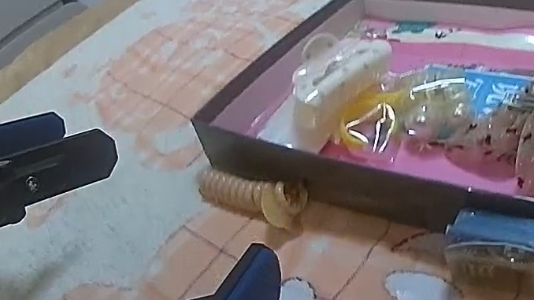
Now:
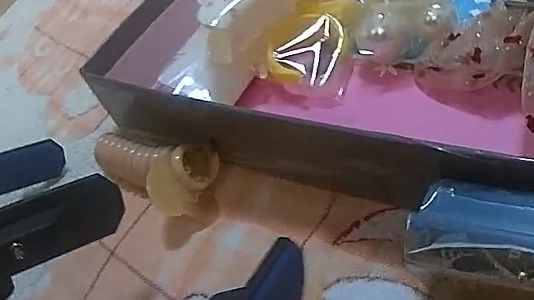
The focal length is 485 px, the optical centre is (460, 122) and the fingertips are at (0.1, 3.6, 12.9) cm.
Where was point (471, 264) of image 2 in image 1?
[482, 254]
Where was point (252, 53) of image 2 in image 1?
[329, 124]
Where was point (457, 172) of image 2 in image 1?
[474, 203]
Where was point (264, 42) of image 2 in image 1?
[338, 118]
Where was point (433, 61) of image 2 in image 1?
[458, 142]
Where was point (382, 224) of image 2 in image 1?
[423, 241]
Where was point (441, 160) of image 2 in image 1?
[463, 195]
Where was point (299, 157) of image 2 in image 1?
[364, 193]
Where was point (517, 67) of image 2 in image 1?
[513, 148]
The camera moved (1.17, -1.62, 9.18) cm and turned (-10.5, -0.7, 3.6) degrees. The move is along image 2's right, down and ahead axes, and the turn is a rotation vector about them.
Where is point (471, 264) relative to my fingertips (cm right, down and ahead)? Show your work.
In image 1: (482, 254)
Lens distortion: small
Without the rotation = (482, 254) rotated by (10.5, 0.7, -3.6) degrees = (492, 160)
Parallax in y = 160 - 264 = -104 px
Pixels from centre = 160 - 122 = 38 px
Depth = (focal length · move down - pixels from centre · move ahead) / parallax = (485 · (-1.62) - 38 · 9.18) / (-104) = (-785.7 - 348.84) / (-104) = -1134.54 / (-104) = 10.9 cm
Right of the camera = (x - centre x) · depth / focal length = (471 - 460) · 10.9 / 485 = 0.2 cm
Down from the camera = (y - centre y) · depth / focal length = (264 - 122) · 10.9 / 485 = 3.2 cm
From the fingertips = (right, down, depth) - fingertips = (0.2, 3.2, 10.9) - (0.1, 3.6, 12.9) = (0.1, -0.4, -2.0) cm
Between the fingers? yes
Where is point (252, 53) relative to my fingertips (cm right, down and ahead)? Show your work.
In image 1: (329, 124)
Lens distortion: too large to triangulate
Depth ≈ 19.2 cm
Right of the camera ≈ -8.9 cm
Down from the camera ≈ -2.9 cm
From the fingertips = (right, down, depth) - fingertips = (-8.9, -2.9, 19.2) - (0.1, 3.6, 12.9) = (-9.0, -6.5, 6.3) cm
Between the fingers? no
